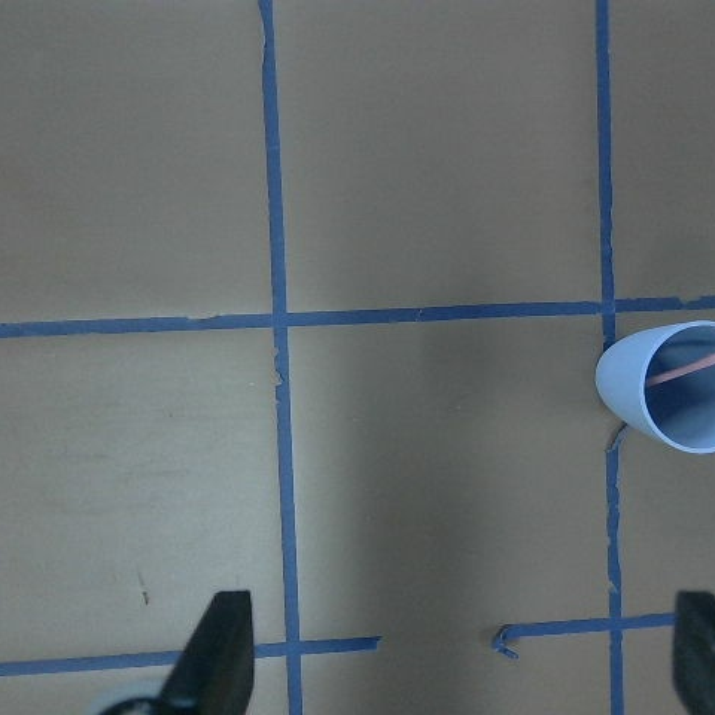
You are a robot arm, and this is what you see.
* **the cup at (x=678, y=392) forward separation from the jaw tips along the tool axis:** 332 mm
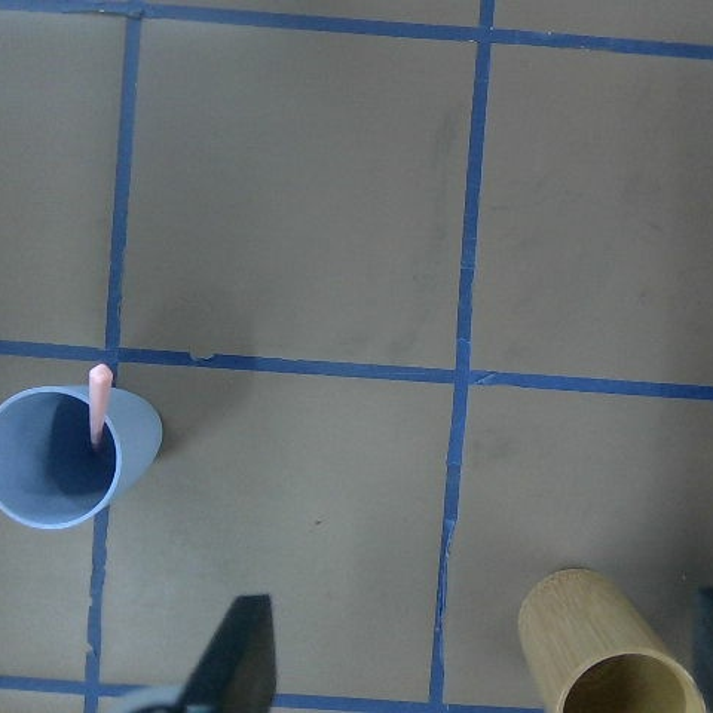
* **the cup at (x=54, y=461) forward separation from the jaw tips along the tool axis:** 276 mm
